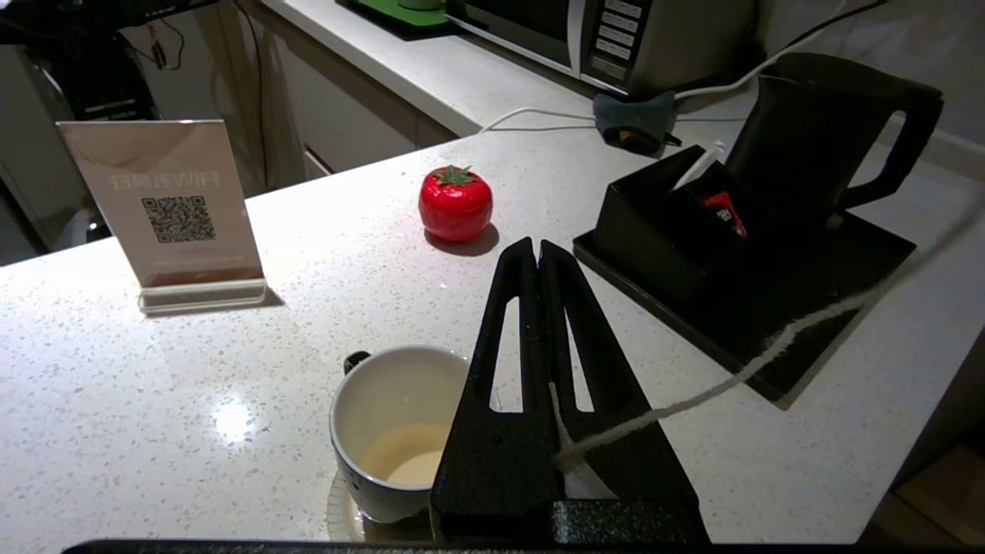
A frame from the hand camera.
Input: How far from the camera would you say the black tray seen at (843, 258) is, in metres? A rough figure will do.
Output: Somewhere near 0.56 m.
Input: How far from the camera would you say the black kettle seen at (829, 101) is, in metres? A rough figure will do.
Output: Somewhere near 0.47 m.
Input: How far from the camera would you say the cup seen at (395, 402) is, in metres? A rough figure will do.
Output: Somewhere near 0.32 m.
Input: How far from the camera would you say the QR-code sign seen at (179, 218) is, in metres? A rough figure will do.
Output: Somewhere near 0.40 m.
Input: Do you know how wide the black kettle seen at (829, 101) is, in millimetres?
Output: I'd put it at 180 mm.
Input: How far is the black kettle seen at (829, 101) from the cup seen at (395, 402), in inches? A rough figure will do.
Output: Estimated: 19 in.
